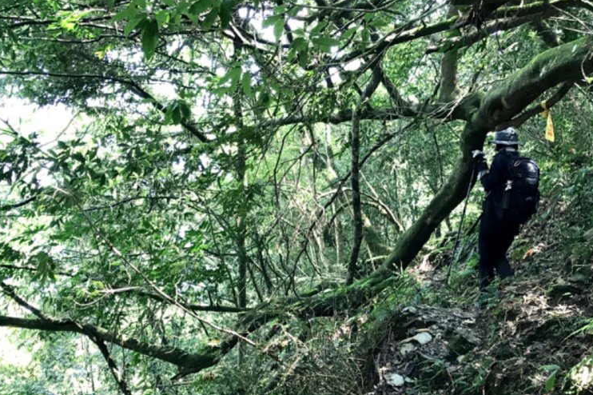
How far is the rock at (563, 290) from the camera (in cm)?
640.6
